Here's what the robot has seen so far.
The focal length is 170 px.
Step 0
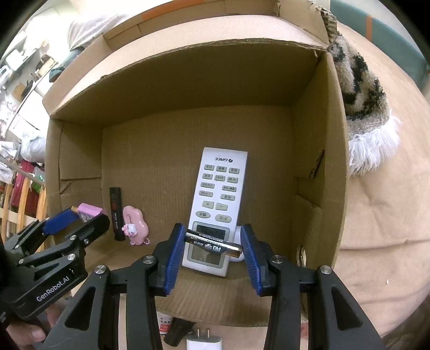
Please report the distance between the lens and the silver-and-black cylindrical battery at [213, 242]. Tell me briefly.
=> It's 11.5 cm away.
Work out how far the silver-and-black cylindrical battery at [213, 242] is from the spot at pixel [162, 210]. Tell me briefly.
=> My estimate is 10.0 cm.
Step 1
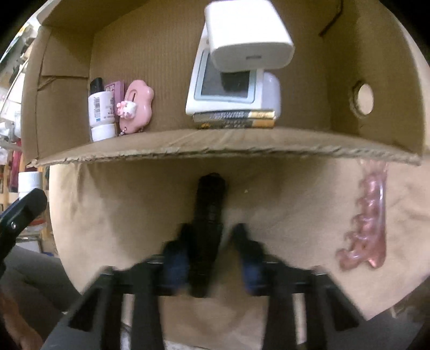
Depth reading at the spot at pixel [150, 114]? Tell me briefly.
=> The depth is 12.5 cm.
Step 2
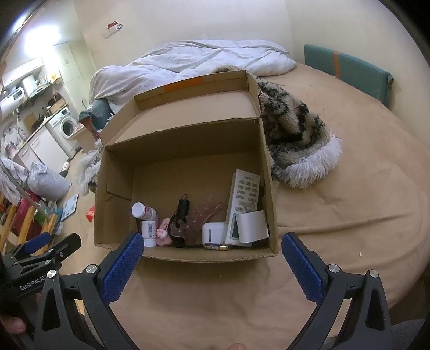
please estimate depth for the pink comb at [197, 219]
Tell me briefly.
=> Looks like 28.5 cm.
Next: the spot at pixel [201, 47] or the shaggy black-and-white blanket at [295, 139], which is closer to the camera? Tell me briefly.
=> the shaggy black-and-white blanket at [295, 139]
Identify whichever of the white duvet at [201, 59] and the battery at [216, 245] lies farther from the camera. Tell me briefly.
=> The white duvet, by depth.
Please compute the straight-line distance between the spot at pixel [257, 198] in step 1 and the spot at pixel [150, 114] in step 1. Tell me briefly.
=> Somewhere around 10.9 cm.
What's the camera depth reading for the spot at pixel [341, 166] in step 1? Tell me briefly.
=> The depth is 9.3 cm.
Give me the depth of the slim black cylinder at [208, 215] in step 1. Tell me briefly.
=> The camera is 10.4 cm from the slim black cylinder at [208, 215] in step 1.
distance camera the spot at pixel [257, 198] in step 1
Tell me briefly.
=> Roughly 10.5 cm from the viewpoint.
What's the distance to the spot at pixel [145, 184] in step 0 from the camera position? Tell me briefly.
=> 19.5 cm from the camera.
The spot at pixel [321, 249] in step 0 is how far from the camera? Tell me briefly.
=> The depth is 8.4 cm.
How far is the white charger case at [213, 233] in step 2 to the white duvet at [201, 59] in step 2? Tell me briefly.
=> Around 115.5 cm.
